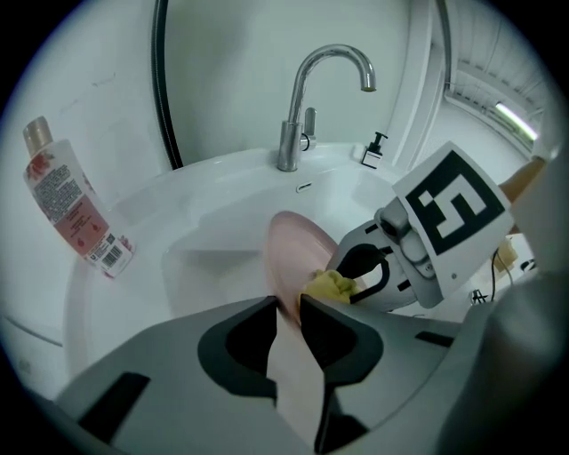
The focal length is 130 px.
Prompt: i need the depth for the spot at pixel [265, 121]
Response: Around 14.6 inches.

Prompt: Depth estimate for the spot at pixel [399, 247], please.
Response: Around 4.1 inches.

Prompt: Which has more distance from the camera: the spot at pixel [173, 139] or the spot at pixel [316, 243]?
Response: The spot at pixel [173, 139].

Prompt: Which one is more distant from the lens: the spot at pixel [339, 180] or the spot at pixel [287, 185]?
Response: The spot at pixel [339, 180].

Prompt: I'm wondering how far the spot at pixel [173, 139] is from the spot at pixel [316, 243].
Response: Around 16.9 inches.

Prompt: what depth is the spot at pixel [181, 228] at
Response: Around 6.9 inches.

